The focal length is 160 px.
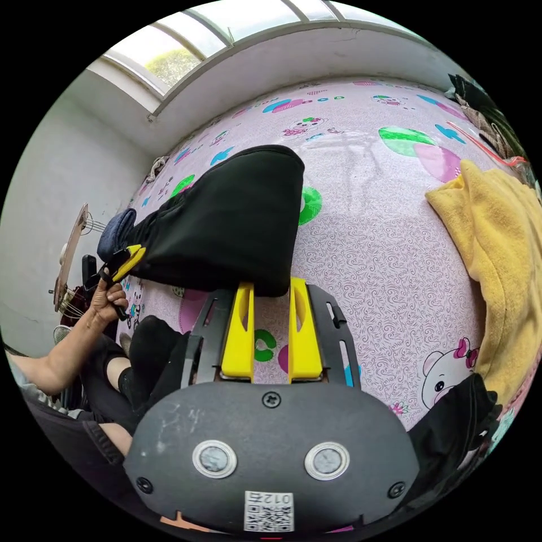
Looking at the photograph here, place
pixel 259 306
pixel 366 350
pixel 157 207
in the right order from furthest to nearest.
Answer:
1. pixel 157 207
2. pixel 259 306
3. pixel 366 350

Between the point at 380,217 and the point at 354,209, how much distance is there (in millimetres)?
84

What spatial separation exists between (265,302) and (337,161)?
607 mm

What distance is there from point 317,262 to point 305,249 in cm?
5.8

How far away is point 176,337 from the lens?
0.510 m

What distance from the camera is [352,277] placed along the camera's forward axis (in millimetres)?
381

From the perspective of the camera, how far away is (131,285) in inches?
38.44

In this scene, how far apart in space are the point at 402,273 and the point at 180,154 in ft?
9.251

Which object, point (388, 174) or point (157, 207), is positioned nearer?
point (388, 174)

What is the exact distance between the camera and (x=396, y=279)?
1.079ft

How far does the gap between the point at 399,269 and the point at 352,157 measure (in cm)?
48.7

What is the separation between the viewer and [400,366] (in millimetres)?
263

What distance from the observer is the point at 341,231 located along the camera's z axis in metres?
0.428

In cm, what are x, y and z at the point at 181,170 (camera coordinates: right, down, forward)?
(-96.7, -112.1, 130.3)

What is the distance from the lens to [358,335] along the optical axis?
0.334 meters

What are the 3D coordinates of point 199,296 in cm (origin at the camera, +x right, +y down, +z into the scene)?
(-29.6, 7.8, 59.6)

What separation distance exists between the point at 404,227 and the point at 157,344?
0.878 metres

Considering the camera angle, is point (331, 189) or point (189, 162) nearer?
point (331, 189)

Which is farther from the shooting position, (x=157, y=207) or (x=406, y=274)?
(x=157, y=207)

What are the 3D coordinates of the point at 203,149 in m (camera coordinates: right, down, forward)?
(-0.728, -1.338, 1.262)

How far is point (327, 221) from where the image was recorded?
1.502 feet

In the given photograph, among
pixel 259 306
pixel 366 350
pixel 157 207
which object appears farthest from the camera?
pixel 157 207

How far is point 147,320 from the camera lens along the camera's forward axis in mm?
453
